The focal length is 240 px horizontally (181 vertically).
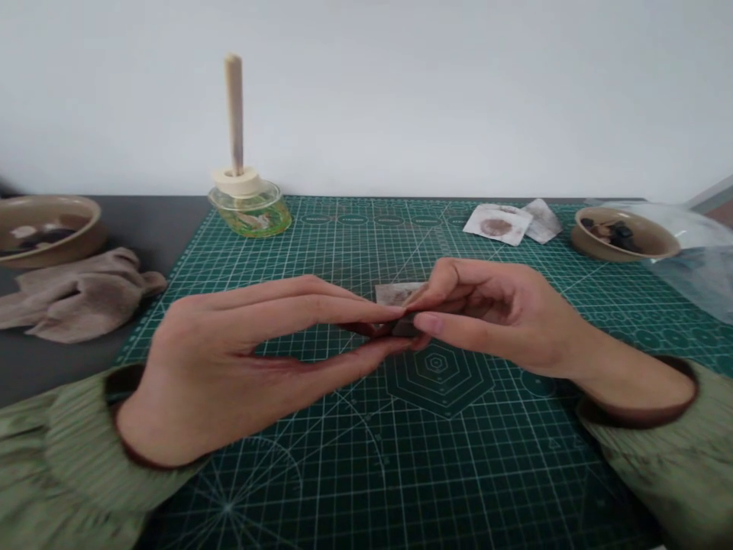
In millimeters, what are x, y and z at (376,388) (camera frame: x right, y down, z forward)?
(8, 116, 182)

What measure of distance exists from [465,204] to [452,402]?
334 millimetres

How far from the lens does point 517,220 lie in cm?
30.0

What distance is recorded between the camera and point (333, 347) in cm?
15.3

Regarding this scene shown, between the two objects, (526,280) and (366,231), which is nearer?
(526,280)

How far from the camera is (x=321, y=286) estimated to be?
0.420ft

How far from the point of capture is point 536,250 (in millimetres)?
288

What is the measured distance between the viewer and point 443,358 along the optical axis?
0.195 m

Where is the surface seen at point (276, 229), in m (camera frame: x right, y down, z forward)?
(-0.103, -0.070, 0.287)

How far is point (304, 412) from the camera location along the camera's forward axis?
17.2 centimetres

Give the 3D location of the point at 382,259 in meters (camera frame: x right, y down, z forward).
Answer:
(0.019, -0.023, 0.271)

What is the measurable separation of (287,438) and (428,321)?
0.146 metres

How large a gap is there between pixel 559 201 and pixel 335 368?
0.471m

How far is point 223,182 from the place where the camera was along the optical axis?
0.778 feet

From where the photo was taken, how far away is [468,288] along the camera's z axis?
0.155m

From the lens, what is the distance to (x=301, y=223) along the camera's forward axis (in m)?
0.308

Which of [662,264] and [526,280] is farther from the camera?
[662,264]

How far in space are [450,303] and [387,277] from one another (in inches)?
4.05

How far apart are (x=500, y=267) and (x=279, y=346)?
0.150 metres

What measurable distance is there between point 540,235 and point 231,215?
1.205 ft
